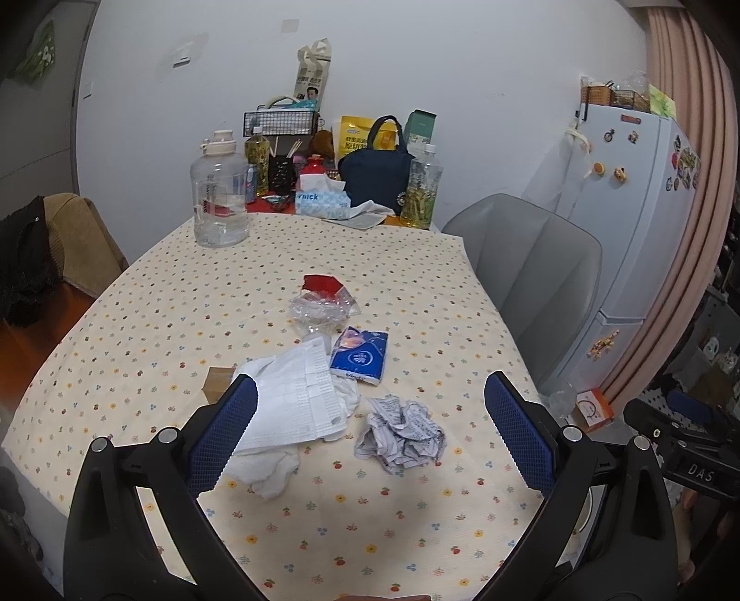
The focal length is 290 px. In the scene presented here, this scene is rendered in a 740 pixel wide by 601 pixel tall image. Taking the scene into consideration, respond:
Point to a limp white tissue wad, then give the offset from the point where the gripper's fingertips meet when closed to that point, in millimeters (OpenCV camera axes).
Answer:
(268,467), offset (-79, 100, 54)

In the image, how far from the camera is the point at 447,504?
18.5 cm

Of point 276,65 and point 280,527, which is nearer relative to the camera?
point 280,527

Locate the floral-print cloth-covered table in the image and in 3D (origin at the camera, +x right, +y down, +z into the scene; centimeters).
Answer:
[139,296], at (-35.8, 0.0, 33.5)

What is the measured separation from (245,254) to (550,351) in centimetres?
67.2

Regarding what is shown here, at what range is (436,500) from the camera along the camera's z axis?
7.39 inches

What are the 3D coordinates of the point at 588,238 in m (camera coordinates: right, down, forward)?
(0.538, -0.141, 0.538)

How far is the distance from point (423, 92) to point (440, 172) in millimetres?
508

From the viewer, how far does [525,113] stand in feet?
2.966

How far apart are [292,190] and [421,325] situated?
29.00 inches

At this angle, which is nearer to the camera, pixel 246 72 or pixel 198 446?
pixel 198 446

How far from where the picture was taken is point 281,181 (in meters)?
0.889

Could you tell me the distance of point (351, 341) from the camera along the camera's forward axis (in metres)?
0.324

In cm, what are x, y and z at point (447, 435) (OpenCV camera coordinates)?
(7.6, 13.6, 24.6)

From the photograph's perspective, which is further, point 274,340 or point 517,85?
point 517,85

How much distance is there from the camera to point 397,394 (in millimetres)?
285

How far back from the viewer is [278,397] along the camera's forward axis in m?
0.211

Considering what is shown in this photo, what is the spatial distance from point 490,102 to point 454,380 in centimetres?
113.7

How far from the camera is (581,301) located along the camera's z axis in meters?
0.494
